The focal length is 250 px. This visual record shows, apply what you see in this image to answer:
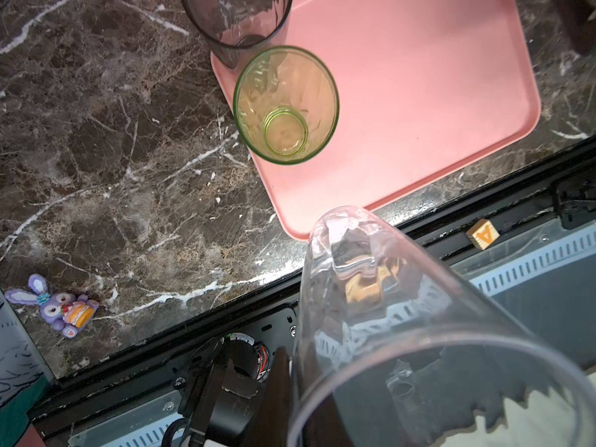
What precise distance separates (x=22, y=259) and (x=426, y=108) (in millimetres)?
580

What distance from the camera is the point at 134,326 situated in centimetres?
36.2

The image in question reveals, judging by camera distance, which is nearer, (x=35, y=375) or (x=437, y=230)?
(x=437, y=230)

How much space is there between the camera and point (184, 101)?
318mm

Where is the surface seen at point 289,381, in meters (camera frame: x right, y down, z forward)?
(-0.003, 0.044, 0.076)

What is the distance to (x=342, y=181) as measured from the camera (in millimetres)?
346

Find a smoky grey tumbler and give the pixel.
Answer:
[239, 27]

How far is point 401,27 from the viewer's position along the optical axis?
31.9cm

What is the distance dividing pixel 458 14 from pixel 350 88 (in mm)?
164

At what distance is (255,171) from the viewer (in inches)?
13.35

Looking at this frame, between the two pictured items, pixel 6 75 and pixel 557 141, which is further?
pixel 557 141

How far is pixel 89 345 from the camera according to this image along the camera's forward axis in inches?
14.25

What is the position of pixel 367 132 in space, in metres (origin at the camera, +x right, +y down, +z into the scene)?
(0.093, -0.115, 0.338)

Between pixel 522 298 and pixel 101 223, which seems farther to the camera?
pixel 522 298

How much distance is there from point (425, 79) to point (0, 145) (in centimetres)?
55.6

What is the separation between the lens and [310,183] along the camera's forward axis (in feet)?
1.126

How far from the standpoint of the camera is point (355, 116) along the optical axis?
33.3 cm

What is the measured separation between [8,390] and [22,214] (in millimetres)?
244

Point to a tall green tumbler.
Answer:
[284, 104]
